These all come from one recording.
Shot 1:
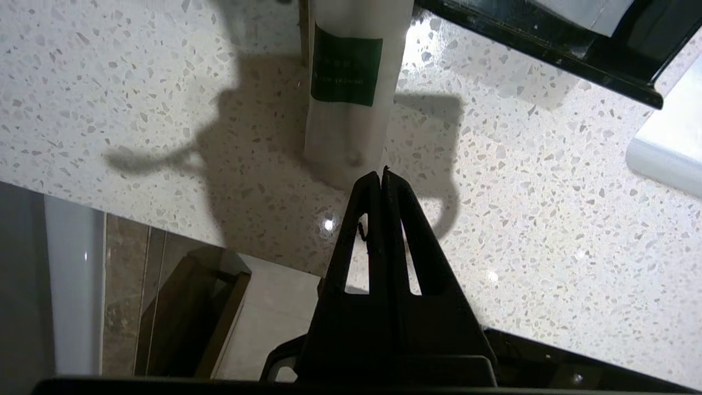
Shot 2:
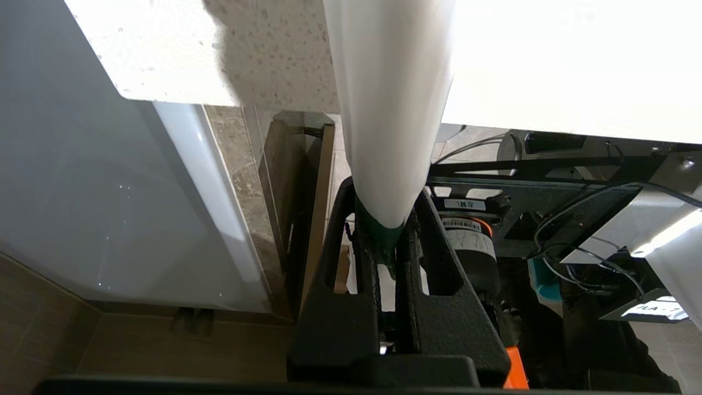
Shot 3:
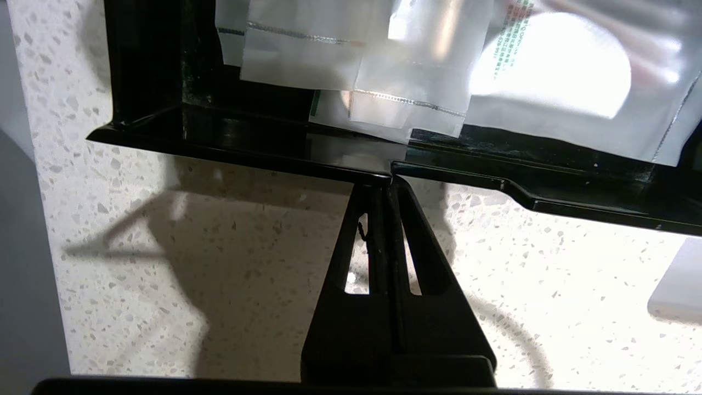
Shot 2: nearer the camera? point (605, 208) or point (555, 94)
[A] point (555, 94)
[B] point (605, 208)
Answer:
A
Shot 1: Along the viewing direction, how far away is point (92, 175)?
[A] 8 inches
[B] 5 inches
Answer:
A
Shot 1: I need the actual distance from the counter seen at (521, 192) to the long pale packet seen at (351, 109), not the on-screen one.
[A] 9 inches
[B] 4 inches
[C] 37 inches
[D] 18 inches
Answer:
B
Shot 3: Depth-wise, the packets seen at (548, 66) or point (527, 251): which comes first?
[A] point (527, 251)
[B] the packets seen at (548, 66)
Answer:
B
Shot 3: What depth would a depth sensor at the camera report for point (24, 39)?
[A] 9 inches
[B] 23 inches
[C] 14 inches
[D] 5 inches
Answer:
D
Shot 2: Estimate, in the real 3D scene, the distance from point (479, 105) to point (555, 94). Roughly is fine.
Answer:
2 inches
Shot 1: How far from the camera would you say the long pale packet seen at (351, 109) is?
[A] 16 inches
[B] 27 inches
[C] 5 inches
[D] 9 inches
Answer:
C
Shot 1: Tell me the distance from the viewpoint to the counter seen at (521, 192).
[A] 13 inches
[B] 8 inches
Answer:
B
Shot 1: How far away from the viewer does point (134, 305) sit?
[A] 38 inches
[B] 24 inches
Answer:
B
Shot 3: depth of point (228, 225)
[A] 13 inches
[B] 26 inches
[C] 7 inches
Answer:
C
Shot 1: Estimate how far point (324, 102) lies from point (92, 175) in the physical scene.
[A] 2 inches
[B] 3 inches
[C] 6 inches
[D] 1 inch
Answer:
C
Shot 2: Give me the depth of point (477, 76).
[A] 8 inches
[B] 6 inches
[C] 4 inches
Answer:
A
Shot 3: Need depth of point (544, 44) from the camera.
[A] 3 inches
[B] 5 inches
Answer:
B
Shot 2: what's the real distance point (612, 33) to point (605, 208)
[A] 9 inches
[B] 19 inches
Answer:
A
